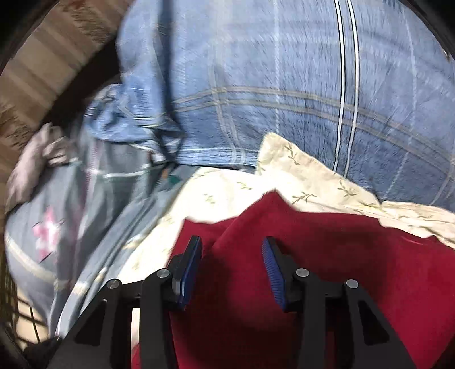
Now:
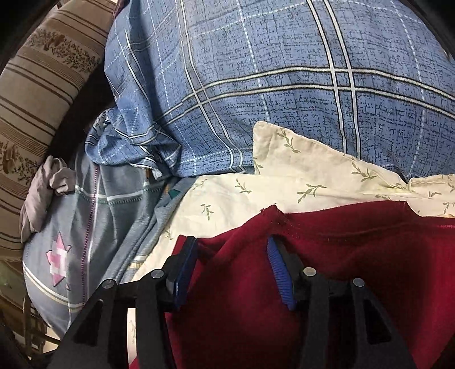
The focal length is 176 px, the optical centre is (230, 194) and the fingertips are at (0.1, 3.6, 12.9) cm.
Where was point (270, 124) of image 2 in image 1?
[280, 137]
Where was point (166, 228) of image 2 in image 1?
[166, 212]
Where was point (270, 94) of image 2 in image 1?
[285, 112]
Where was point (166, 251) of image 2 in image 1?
[168, 234]
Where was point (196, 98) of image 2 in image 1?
[215, 97]
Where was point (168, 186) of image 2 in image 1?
[166, 171]
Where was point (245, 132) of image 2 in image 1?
[253, 137]
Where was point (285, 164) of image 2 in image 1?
[285, 171]
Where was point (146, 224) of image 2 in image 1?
[143, 205]
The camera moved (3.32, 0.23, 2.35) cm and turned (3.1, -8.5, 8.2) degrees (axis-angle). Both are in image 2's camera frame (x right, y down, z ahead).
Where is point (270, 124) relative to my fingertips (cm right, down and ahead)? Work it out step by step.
Same point in image 1: (280, 137)
Lens distortion: small
With the camera's turn undone = (280, 137) rotated by (-3.1, 8.5, -8.2) degrees = (300, 136)
Parallax in x = 300 - 270 = 30 px
Pixels from centre = 300 - 230 = 70 px
Depth = (focal length * move right - pixels from centre * move ahead) / parallax = (176 * 3.32 - 70 * 2.35) / 30 = (584.32 - 164.5) / 30 = 419.82 / 30 = 14.0 cm
Right of the camera ~ 3.4 cm
Down from the camera ~ -6.0 cm
From the fingertips = (right, down, depth) - fingertips = (3.4, -6.0, 14.0) - (0.1, 3.6, 12.9) = (3.3, -9.6, 1.1) cm
Is that point where the fingertips would close? no
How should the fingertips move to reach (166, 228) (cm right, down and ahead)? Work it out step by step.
Same point in image 1: (166, 212)
Lens distortion: small
With the camera's turn undone = (166, 212) rotated by (-3.1, 8.5, -8.2) degrees = (198, 228)
Parallax in x = 198 - 166 = 32 px
Pixels from centre = 198 - 230 = -32 px
Depth = (focal length * move right - pixels from centre * move ahead) / parallax = (176 * 3.32 - (-32) * 2.35) / 32 = (584.32 - (-75.2)) / 32 = 659.52 / 32 = 20.6 cm
Right of the camera ~ -8.0 cm
Down from the camera ~ 4.3 cm
From the fingertips = (right, down, depth) - fingertips = (-8.0, 4.3, 20.6) - (0.1, 3.6, 12.9) = (-8.1, 0.7, 7.7) cm
Is that point where the fingertips would close? no
